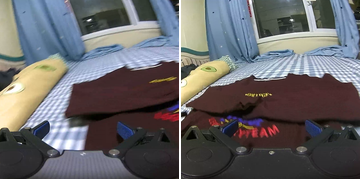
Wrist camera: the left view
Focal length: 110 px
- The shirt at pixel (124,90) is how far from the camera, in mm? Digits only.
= 324
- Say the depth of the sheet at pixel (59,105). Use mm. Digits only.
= 374
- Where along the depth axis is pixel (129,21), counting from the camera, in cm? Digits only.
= 121.0
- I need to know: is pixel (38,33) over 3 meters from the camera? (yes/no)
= No
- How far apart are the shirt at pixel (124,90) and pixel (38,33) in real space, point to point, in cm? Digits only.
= 147.1
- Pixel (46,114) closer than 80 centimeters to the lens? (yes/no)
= Yes
